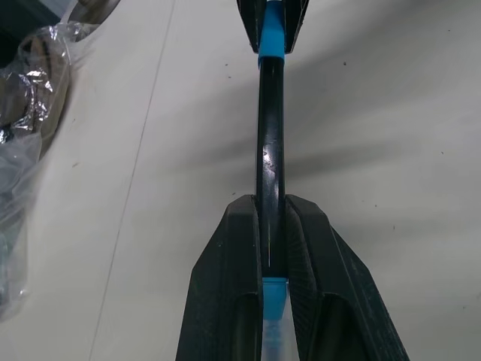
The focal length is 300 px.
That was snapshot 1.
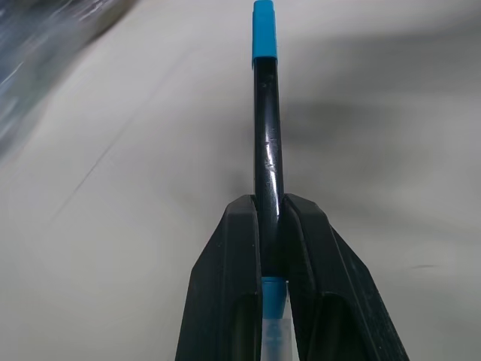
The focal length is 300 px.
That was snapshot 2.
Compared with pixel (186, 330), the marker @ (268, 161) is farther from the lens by 4.3 cm.
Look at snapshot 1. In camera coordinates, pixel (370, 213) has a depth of 14.6 cm.
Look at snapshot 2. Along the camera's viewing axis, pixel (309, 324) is 6.3 cm out.
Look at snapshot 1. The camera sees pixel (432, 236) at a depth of 12.9 cm.
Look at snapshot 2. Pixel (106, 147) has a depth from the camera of 26.0 cm.
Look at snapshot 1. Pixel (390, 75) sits 17.3 cm from the camera.
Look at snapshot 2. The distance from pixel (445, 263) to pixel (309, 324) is 9.2 cm.
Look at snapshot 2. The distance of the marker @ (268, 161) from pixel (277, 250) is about 3.0 cm.
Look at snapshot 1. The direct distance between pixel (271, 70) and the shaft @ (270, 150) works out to 3.3 cm.
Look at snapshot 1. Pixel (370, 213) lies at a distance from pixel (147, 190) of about 17.8 cm.
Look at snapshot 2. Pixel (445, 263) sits 12.1 cm from the camera.
